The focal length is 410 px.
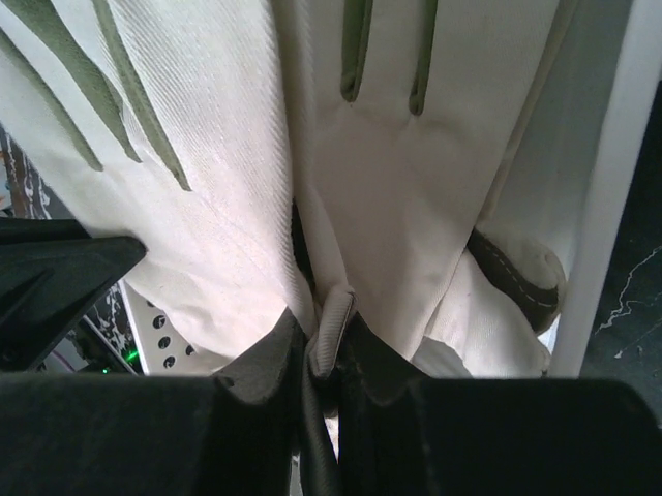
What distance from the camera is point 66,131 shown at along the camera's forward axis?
139 millimetres

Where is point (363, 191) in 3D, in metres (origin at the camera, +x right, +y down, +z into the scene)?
(0.010, -0.018, 0.123)

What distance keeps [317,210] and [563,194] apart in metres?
0.093

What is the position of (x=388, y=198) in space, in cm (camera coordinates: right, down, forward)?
(1.7, -1.6, 12.4)

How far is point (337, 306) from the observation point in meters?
0.106

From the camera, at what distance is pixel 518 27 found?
0.096m

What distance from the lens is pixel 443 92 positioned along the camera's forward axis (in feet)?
0.348

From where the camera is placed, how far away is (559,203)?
14.1 cm

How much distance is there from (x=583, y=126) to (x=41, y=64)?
0.165m

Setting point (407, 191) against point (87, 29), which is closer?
point (87, 29)

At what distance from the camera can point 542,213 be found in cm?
14.6

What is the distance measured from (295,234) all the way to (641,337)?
0.469ft

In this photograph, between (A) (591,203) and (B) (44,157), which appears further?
(B) (44,157)

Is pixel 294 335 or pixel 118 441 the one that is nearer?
pixel 118 441

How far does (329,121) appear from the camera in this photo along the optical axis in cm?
11.8

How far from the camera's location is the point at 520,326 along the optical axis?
10.3 centimetres

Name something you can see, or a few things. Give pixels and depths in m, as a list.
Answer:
- cuff hem (326, 342): 0.098 m

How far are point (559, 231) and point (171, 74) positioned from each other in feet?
0.438
